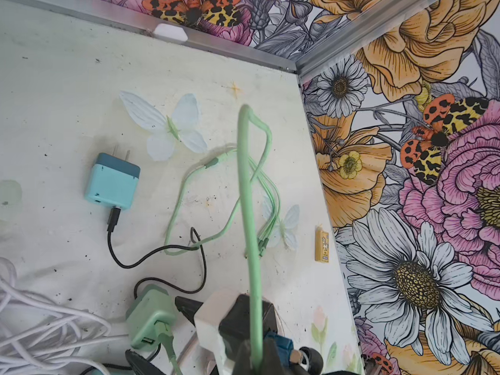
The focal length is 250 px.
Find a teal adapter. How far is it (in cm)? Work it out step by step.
Position in the image: (116, 175)
Edges: (106, 205), (119, 159)
Size in the image = √((119 - 106)² + (205 - 159)²) = 48 px
True size ≈ 4.7 cm
Depth = focal length · true size / size in the image = 250 · 4.7 / 48 = 24.5 cm
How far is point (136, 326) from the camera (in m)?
0.239
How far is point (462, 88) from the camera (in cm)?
43.9
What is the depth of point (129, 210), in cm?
28.6
